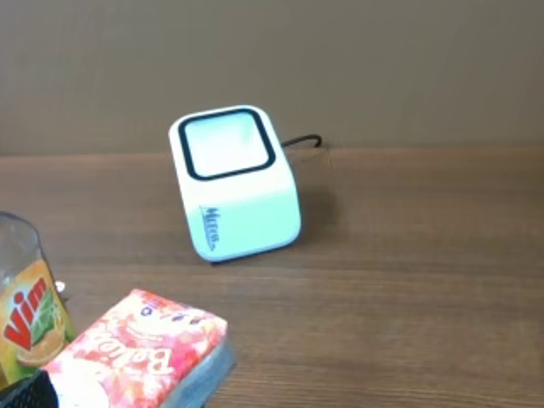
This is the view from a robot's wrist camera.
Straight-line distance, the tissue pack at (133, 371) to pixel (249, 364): 161 mm.
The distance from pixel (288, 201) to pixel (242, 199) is 37 mm.
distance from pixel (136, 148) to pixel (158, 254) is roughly 251 mm
